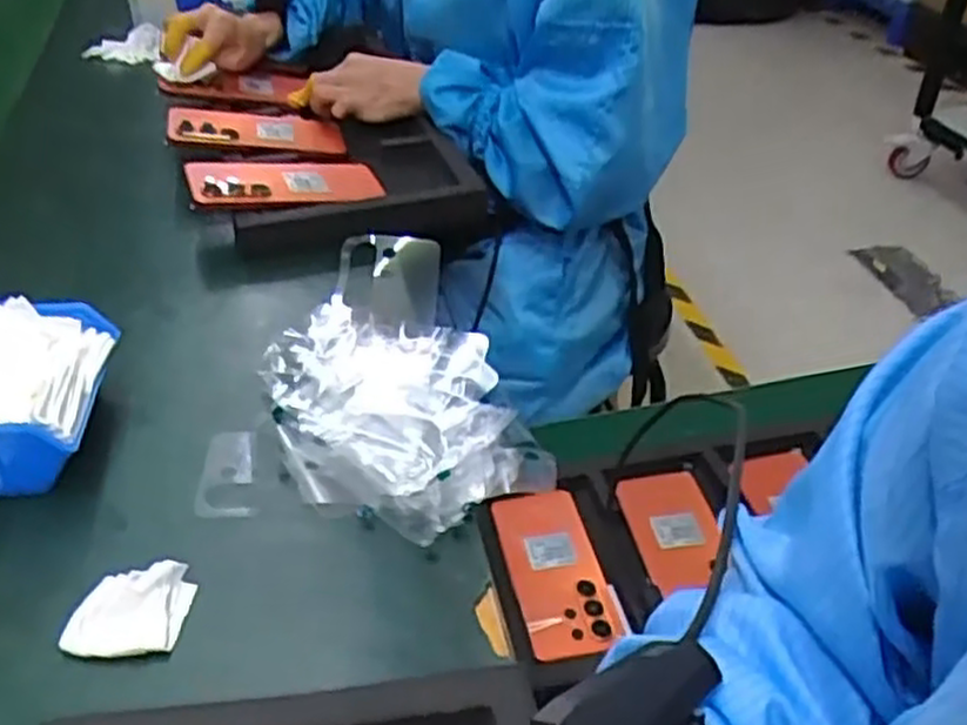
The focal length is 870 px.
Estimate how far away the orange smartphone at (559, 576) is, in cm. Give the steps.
Edge pixels: (532, 494), (586, 655)
Physical span across the view ~ 15.0 cm
Apparent span = sqrt((586 - 532)**2 + (655 - 494)**2) = 170 px
Distance from the camera = focal length * physical span / apparent span = 870 * 15.0 / 170 = 76.8 cm
